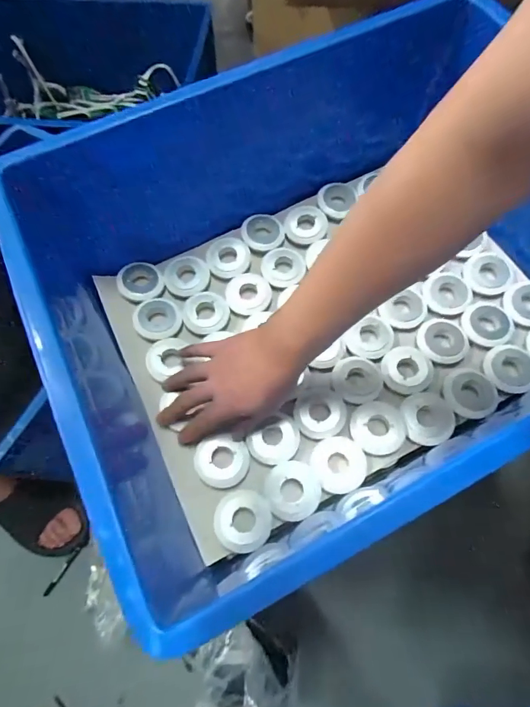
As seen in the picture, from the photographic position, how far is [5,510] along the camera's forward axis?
2.380 ft

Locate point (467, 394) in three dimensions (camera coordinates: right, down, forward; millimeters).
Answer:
(230, 46, 457)

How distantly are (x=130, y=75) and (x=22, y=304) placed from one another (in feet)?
3.25

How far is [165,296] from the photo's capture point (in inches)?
19.84

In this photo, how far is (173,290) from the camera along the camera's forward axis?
507mm

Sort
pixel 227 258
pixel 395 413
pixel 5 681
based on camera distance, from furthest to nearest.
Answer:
pixel 5 681
pixel 227 258
pixel 395 413

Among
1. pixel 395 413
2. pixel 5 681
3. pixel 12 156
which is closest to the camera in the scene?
pixel 12 156

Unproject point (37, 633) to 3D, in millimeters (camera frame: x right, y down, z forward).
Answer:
(-397, 488, 700)

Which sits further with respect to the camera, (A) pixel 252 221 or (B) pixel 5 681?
(B) pixel 5 681

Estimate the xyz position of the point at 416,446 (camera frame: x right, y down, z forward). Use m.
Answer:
(0.163, 0.100, 0.432)

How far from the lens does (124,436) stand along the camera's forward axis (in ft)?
1.42

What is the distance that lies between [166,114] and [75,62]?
0.87 meters

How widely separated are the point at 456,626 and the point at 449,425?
26.63 inches

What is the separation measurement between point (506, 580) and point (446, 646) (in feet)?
0.64

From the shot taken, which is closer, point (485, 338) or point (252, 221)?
point (485, 338)

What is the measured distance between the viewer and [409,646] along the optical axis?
0.82 metres

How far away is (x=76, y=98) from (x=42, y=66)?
99 mm

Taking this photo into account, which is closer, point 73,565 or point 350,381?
point 350,381

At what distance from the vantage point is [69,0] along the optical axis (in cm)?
86.6

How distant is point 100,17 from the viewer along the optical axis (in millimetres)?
888

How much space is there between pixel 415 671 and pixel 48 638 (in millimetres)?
694

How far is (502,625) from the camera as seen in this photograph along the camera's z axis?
84.5 centimetres

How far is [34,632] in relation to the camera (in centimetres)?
70.1
